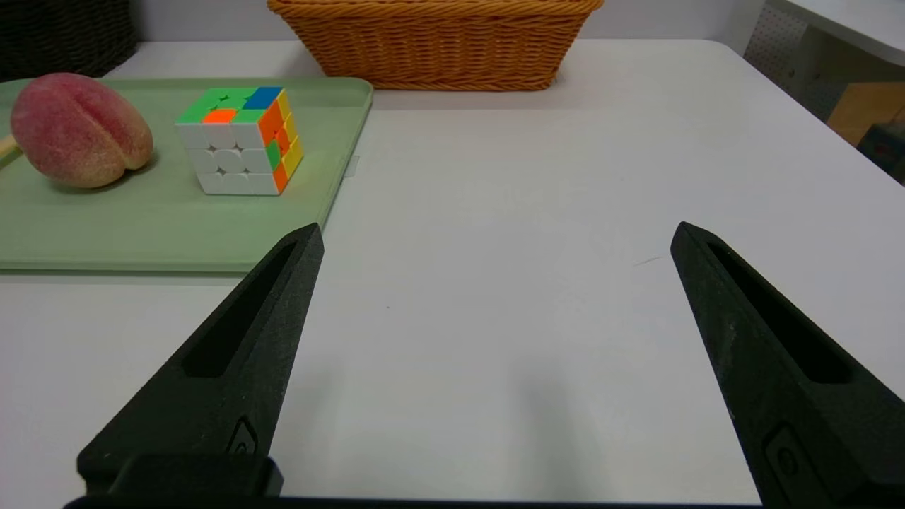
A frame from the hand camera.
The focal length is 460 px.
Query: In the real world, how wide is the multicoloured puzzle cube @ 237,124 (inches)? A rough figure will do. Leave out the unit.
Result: 3
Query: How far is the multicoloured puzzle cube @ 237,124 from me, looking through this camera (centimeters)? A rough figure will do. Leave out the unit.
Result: 28
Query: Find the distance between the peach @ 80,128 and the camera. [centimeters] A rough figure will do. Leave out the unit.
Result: 29
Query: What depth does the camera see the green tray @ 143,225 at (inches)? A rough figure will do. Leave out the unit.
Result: 12
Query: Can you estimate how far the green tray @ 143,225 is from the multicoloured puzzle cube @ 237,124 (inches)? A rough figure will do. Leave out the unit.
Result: 4
